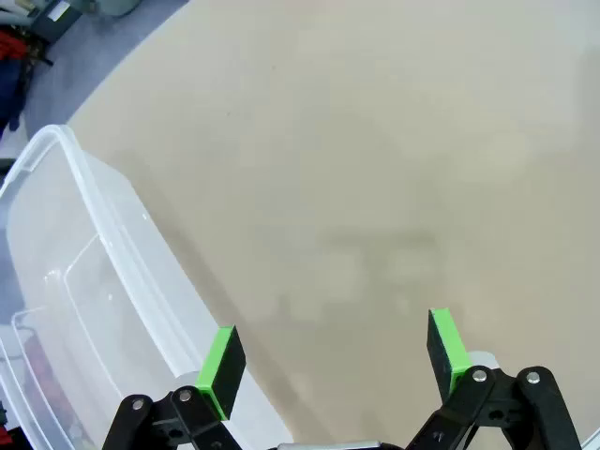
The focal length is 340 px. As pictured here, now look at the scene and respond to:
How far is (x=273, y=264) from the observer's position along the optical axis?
0.262 m

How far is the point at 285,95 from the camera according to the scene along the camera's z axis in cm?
27.4

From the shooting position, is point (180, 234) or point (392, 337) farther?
point (180, 234)

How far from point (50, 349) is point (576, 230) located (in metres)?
0.538

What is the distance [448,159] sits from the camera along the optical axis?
24.0 cm

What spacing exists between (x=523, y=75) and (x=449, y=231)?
15.9 cm

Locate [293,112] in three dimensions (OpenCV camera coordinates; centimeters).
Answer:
(-0.5, -9.7, 27.1)

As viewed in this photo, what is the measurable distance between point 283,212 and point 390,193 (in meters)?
0.083

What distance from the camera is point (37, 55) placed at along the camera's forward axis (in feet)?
5.405

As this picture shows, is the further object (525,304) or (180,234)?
(180,234)

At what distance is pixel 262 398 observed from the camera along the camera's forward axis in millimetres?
245

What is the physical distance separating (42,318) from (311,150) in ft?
1.178

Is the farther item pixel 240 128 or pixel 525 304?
pixel 240 128

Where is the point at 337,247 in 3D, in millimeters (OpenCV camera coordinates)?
(27, 13, 253)

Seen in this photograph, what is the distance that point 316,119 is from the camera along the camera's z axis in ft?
0.872

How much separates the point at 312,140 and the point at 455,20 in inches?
7.04

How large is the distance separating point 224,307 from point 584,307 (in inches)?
11.83

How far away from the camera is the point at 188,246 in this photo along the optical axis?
280 millimetres

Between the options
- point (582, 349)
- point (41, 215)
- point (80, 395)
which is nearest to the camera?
point (582, 349)

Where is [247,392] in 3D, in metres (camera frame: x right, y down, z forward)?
(-0.039, 0.119, 0.229)

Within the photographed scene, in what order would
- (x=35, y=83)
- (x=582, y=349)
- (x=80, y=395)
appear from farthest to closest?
(x=35, y=83)
(x=80, y=395)
(x=582, y=349)

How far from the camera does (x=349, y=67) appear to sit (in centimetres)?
26.4

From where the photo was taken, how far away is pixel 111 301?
294mm
